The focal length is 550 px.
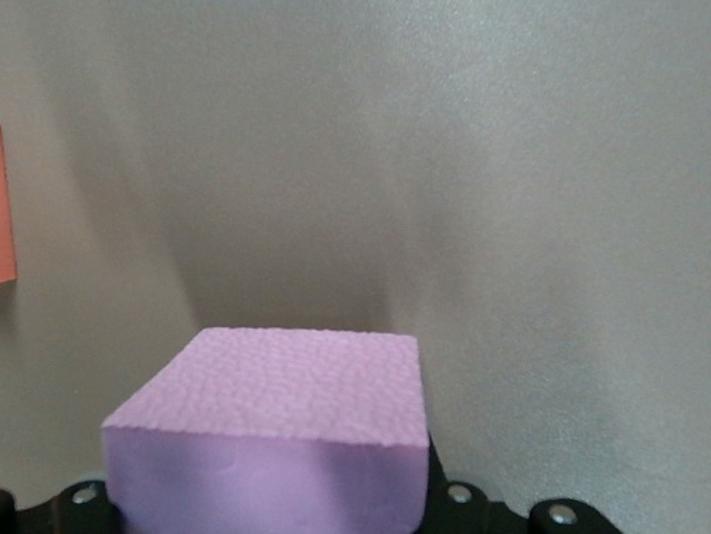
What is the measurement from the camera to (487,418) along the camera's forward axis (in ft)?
0.639

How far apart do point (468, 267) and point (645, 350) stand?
0.063 meters

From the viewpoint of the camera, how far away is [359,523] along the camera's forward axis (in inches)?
4.00

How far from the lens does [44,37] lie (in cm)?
19.4

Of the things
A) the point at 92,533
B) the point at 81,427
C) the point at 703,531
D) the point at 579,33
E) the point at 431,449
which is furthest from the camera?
the point at 81,427

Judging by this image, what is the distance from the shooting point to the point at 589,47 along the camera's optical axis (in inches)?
6.62

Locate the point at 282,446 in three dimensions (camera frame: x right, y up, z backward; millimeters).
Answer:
(-13, -32, -99)

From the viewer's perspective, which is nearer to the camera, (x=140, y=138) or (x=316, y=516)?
(x=316, y=516)

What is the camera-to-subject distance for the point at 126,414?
0.342 ft

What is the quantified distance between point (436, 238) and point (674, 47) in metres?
0.091

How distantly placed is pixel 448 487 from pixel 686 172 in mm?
123

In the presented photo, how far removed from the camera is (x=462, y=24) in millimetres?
172

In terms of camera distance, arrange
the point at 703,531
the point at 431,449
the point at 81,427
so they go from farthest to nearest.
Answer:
the point at 81,427, the point at 703,531, the point at 431,449

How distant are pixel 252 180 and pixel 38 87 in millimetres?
91

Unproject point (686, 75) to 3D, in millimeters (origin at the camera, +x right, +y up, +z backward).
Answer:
(99, 57, -166)

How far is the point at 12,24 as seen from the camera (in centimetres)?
19.5

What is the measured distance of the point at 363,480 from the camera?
100mm

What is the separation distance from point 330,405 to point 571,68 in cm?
12.9

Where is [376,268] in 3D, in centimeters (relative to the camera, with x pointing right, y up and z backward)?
(0.7, 0.0, -19.1)

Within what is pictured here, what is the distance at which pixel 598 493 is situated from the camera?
194 mm

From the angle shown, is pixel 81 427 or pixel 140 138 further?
pixel 81 427

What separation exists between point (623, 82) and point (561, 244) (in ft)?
0.173

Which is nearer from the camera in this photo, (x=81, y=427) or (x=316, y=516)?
(x=316, y=516)
